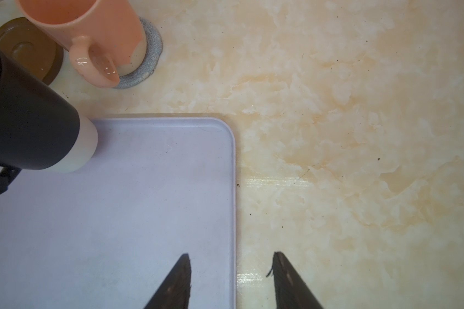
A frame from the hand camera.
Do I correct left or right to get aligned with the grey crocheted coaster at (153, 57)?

Left.

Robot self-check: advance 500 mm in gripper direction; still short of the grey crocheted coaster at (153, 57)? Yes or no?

No.

